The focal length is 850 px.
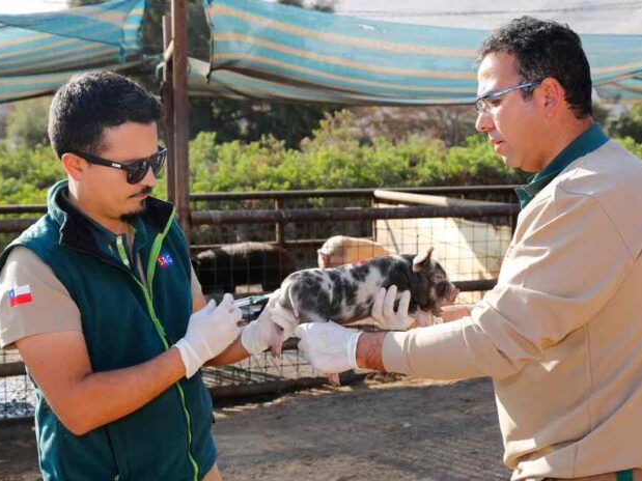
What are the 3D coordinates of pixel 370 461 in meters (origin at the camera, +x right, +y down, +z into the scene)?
(0.29, 1.30, 4.99)

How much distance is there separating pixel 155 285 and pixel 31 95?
5.42 meters

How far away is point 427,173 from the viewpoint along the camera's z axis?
15.5m

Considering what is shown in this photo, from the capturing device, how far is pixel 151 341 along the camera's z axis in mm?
2292

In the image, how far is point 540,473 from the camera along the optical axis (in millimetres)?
2137

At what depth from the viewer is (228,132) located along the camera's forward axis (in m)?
28.9

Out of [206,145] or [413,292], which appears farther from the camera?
[206,145]

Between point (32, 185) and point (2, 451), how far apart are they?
40.8 feet

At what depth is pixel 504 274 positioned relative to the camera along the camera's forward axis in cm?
214

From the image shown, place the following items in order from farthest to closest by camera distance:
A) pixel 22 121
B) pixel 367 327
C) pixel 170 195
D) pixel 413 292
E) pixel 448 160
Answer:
pixel 22 121 → pixel 448 160 → pixel 367 327 → pixel 170 195 → pixel 413 292

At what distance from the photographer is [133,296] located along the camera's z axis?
225 cm

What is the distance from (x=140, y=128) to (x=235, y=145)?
17.7m

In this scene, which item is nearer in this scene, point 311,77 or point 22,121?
point 311,77

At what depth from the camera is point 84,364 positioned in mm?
2145

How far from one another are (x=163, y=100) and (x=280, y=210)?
4.02 ft

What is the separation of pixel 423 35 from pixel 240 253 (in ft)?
11.0

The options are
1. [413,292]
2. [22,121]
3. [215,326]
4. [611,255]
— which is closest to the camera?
[611,255]

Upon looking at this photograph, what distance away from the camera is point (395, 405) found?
5.95m

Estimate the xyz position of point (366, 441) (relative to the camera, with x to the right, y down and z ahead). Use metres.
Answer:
(0.29, 1.26, 5.31)

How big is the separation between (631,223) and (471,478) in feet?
10.0

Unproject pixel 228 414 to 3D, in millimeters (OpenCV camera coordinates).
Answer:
(-649, 1222, 5964)

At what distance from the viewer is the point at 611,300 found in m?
2.04

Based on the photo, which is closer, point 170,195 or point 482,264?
point 170,195
